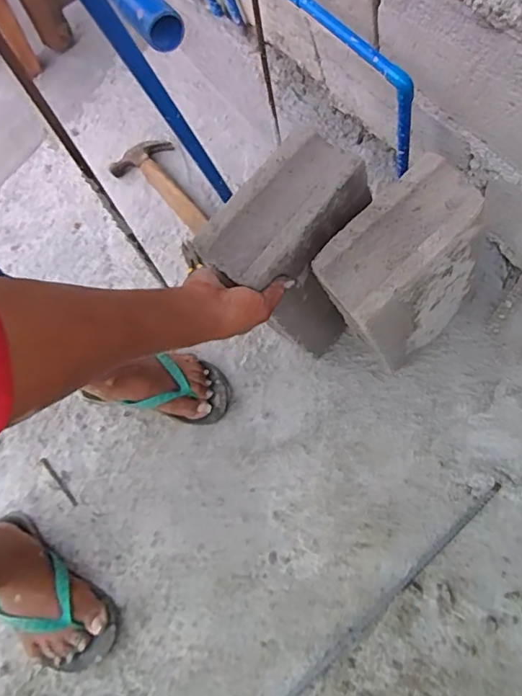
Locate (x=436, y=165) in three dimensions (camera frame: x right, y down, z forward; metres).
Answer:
(0.198, -0.207, 0.507)

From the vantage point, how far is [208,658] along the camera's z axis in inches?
34.41

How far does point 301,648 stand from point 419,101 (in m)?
0.83

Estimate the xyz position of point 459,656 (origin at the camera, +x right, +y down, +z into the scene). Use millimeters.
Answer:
(300, 426, 778)

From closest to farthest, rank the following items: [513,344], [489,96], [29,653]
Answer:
[489,96] → [513,344] → [29,653]

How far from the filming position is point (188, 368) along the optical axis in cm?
94.0

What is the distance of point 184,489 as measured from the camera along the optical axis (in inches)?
36.54

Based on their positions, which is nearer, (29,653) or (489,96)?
(489,96)

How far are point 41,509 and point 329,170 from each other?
2.444 feet

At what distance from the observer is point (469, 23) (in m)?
0.48

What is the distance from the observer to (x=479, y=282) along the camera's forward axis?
867 mm

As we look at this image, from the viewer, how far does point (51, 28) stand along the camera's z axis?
3.921ft

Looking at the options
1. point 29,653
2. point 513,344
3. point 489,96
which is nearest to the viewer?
point 489,96

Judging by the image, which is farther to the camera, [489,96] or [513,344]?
[513,344]

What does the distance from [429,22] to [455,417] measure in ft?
2.01

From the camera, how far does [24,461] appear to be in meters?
1.01

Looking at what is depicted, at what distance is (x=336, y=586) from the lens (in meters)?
0.85

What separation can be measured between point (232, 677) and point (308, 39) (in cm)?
104.7

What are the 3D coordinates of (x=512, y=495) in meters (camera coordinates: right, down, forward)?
(0.409, 0.223, 0.795)

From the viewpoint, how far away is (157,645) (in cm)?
89.6

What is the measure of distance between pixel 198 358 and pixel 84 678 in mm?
473

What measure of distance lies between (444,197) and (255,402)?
1.726 ft
